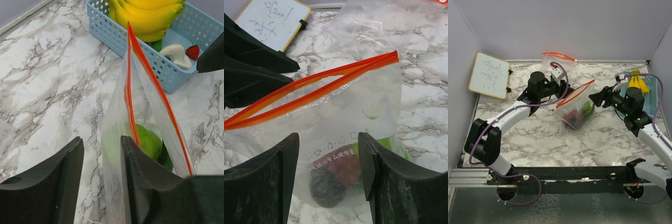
Operator: distance camera the round lime-green fruit at (x=148, y=143)
Report lengths in cm. Just the number.
Robot: 28.0
Operator: The light-blue slotted basket at (x=120, y=41) — depth (cm)? Just the number.
Robot: 47.6
Operator: Not the pixel distance, the real one: how far is the spot at pixel (x=77, y=218) from the round lime-green fruit at (x=148, y=143) (cm)? Just the number.
Robot: 16.3
Operator: Estimate depth: the spot at pixel (x=77, y=188). Report lengths in cm. Just the number.
Robot: 12.9
Operator: Along the viewing direction, how far away is the spot at pixel (x=151, y=78) (cm)? Just the number.
Robot: 17.7
